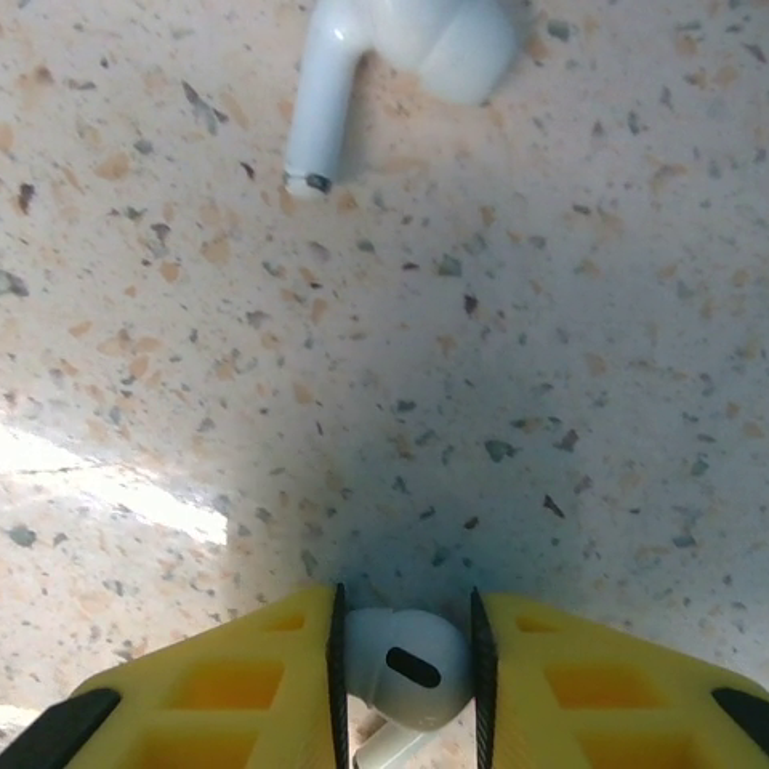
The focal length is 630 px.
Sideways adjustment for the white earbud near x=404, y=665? left: 0.1 centimetres
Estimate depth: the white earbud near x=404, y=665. 8.2 centimetres
